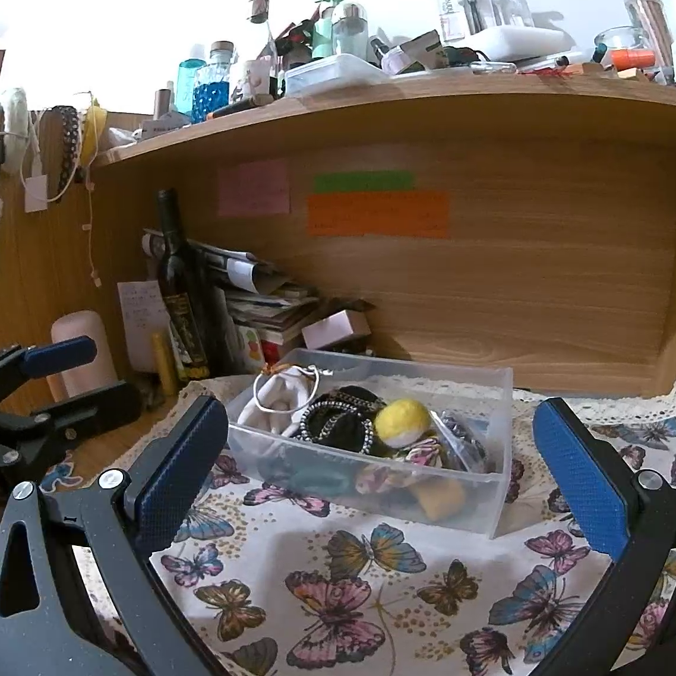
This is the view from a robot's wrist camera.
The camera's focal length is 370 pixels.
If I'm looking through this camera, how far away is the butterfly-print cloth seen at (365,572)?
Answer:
Around 0.218m.
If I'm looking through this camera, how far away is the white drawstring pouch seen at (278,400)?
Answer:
Around 0.333m.
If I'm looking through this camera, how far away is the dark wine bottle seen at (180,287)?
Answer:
Around 0.404m.
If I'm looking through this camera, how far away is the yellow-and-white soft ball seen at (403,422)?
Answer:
Around 0.289m.
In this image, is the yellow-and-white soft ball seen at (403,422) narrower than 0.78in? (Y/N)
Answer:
N.
